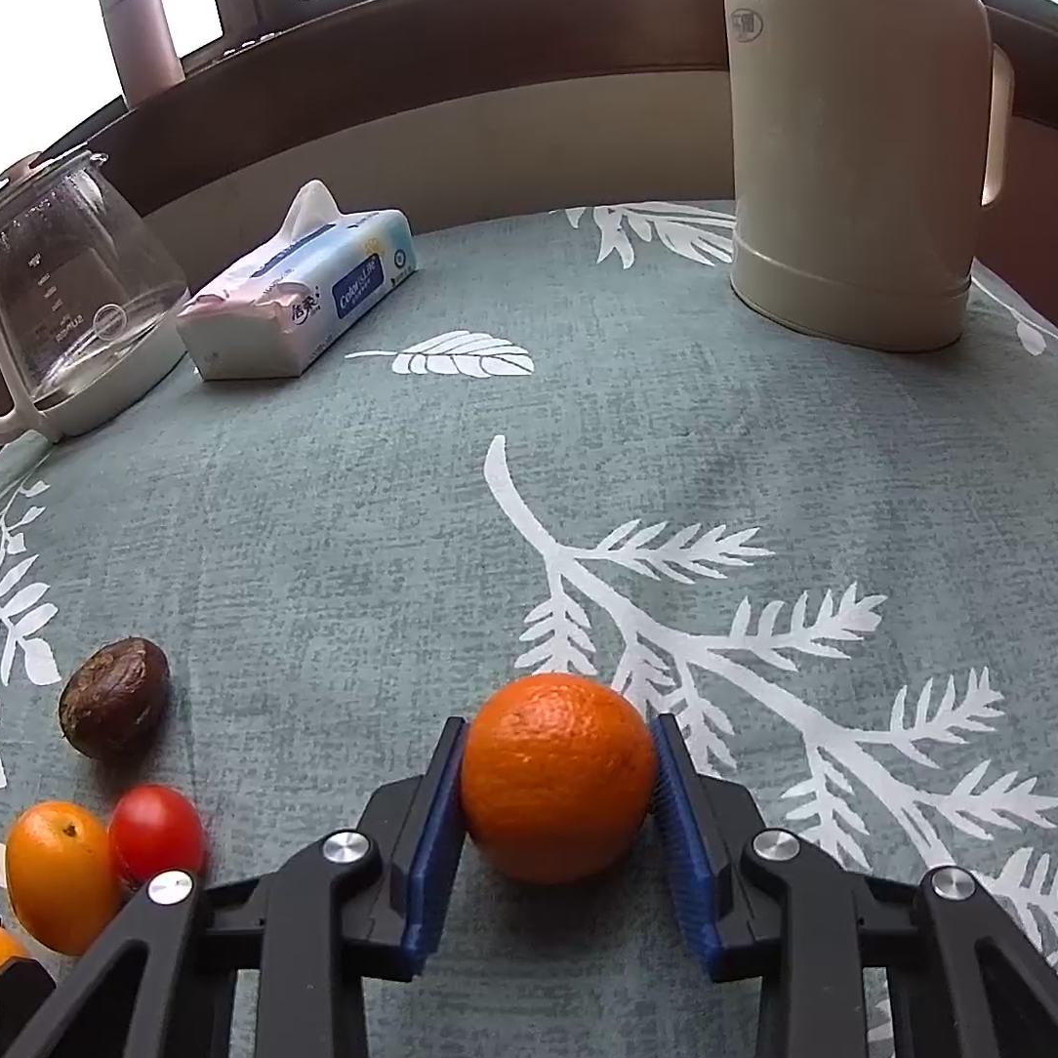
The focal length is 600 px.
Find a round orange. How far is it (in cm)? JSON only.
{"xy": [558, 790], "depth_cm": 9.2}
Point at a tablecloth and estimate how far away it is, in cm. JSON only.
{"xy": [762, 443], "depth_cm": 18.3}
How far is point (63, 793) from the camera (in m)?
0.135
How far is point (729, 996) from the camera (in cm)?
9.0
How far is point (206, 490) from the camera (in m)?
0.214
